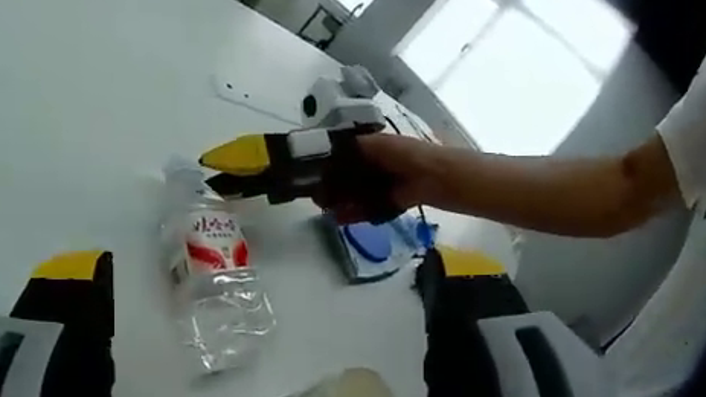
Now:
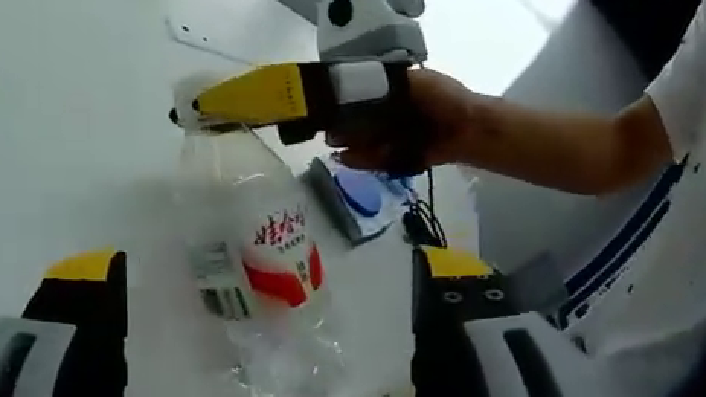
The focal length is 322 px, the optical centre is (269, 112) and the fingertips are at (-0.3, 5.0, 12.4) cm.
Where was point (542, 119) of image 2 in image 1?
[516, 164]
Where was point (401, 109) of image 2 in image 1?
[353, 163]
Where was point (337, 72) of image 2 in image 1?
[291, 137]
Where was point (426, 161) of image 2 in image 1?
[401, 208]
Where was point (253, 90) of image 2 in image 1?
[236, 151]
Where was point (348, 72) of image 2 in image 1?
[299, 137]
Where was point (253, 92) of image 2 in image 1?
[235, 152]
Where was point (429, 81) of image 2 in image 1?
[377, 141]
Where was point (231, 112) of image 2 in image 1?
[221, 164]
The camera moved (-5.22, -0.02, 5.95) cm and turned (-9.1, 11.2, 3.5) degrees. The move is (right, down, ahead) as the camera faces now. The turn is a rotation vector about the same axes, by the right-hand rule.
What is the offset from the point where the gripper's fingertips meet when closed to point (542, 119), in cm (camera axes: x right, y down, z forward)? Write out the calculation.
Match in image 1: (516, 164)
Lens distortion: too large to triangulate
Estimated depth ≈ 19.3 cm
Right of the camera ≈ 22.3 cm
Down from the camera ≈ 0.6 cm
From the fingertips = (right, down, depth) - fingertips = (22.3, 0.6, 19.3) - (-0.3, 5.0, 12.4) = (22.6, -4.4, 6.9) cm
Between the fingers? no
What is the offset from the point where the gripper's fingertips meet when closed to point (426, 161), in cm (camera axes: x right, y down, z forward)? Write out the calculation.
Match in image 1: (401, 208)
Lens distortion: noticeable, but triangulation still works here
Without the rotation = (401, 208) rotated by (9.1, -11.2, -3.5) degrees = (333, 145)
Parallax in x = 333 - 426 = -93 px
Pixels from centre = 333 - 269 = 64 px
Depth = (focal length · move right - pixels from centre · move ahead) / parallax = (322 · (-5.22) - 64 · 5.95) / (-93) = (-1680.84 - 380.8) / (-93) = -2061.64 / (-93) = 22.2 cm
Right of the camera ≈ 11.9 cm
Down from the camera ≈ 3.7 cm
From the fingertips = (right, down, depth) - fingertips = (11.9, 3.7, 22.2) - (-0.3, 5.0, 12.4) = (12.2, -1.3, 9.8) cm
Between the fingers? no
